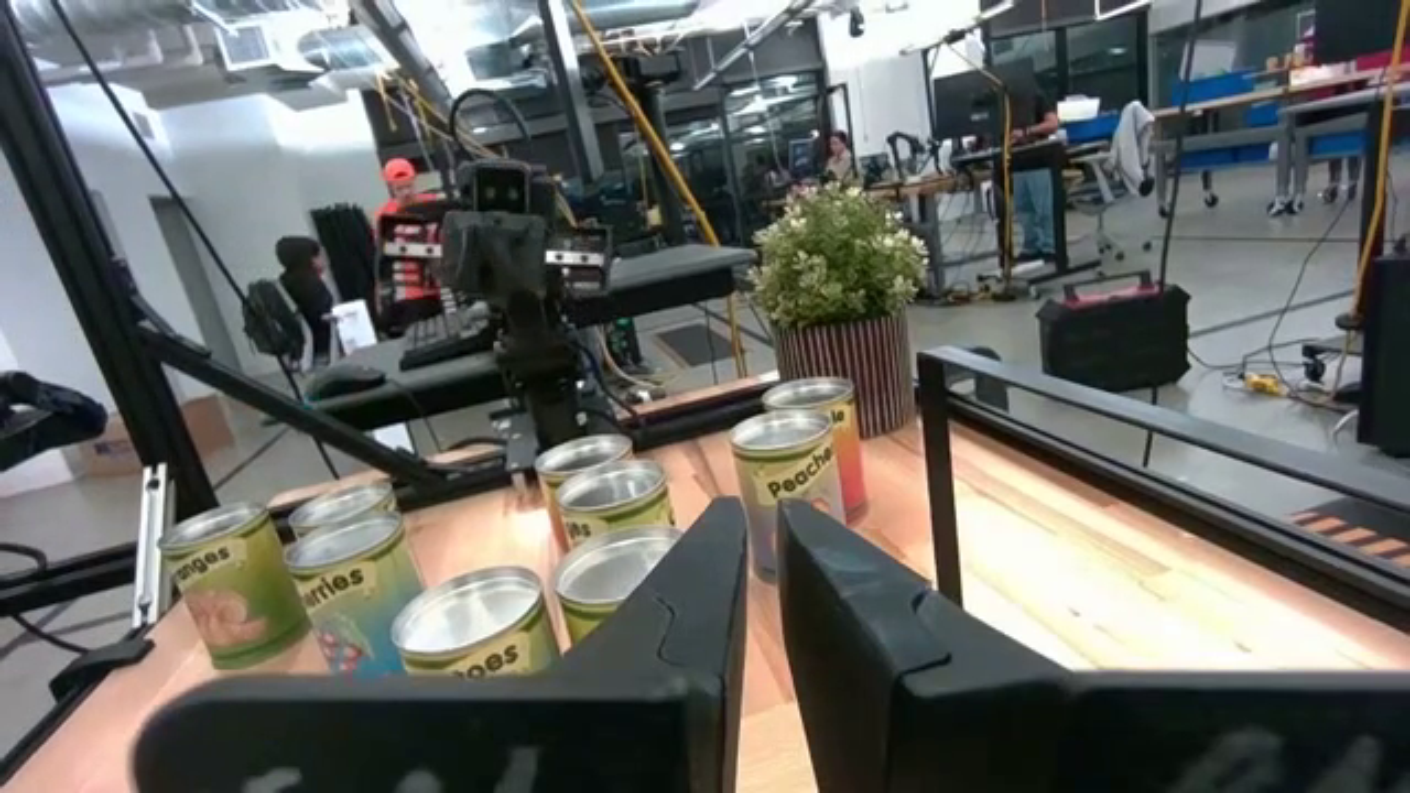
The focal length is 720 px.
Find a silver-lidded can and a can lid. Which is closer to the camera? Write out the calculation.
Silver-lidded can: at (472, 631), depth ≈ 30.7 cm
Can lid: at (609, 562), depth ≈ 34.1 cm
Comparison: 30.7 < 34.1
Answer: silver-lidded can
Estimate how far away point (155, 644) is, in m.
0.556
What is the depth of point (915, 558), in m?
0.467
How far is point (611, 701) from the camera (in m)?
0.035
